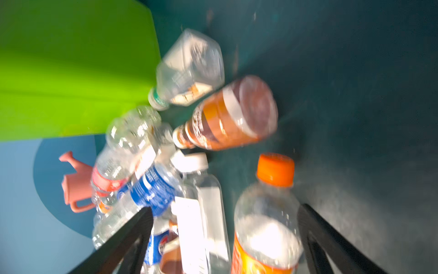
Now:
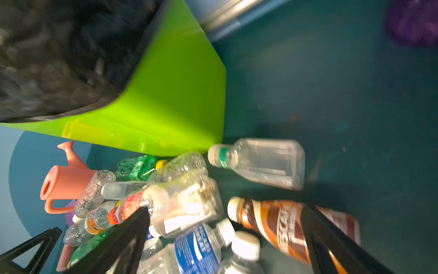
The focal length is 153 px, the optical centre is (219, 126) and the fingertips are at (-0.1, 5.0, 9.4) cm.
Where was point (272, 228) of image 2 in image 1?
[191, 130]
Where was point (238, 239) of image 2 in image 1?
[180, 158]
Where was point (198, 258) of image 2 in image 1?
[148, 187]
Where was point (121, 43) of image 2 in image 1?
out of view
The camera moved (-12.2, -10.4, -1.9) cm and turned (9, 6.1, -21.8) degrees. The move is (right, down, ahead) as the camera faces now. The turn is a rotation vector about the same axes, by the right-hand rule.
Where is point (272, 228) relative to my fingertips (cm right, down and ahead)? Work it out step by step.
Match in image 1: (191, 130)
Lens distortion: small
Corrected for the turn = (191, 130) rotated by (-9, -6.1, 21.8) degrees = (170, 140)
Disparity in x = 170 - 272 = -102 px
Pixels from centre = 170 - 219 = -49 px
Depth = (focal length * move right - pixels from centre * move ahead) / disparity = (153 * (-12.2) - (-49) * (-1.9)) / (-102) = (-1866.6 - 93.1) / (-102) = -1959.7 / (-102) = 19.2 cm
Right of the camera: about 6.6 cm
Down from the camera: about 12.0 cm
Offset = (right, down, depth) - fingertips = (6.6, 12.0, 19.2) - (-0.1, 5.0, 9.4) = (6.7, 7.0, 9.8) cm
Between the fingers? no
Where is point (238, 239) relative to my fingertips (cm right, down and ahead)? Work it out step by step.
Match in image 1: (180, 158)
Lens distortion: small
Corrected for the turn = (180, 158) rotated by (-9, -6.1, 21.8) degrees = (146, 164)
Disparity in x = 146 - 238 = -92 px
Pixels from centre = 146 - 219 = -73 px
Depth = (focal length * move right - pixels from centre * move ahead) / disparity = (153 * (-12.2) - (-73) * (-1.9)) / (-92) = (-1866.6 - 138.7) / (-92) = -2005.3 / (-92) = 21.8 cm
Right of the camera: about 2.7 cm
Down from the camera: about 15.2 cm
Offset = (right, down, depth) - fingertips = (2.7, 15.2, 21.8) - (-0.1, 5.0, 9.4) = (2.8, 10.2, 12.4) cm
Between the fingers? no
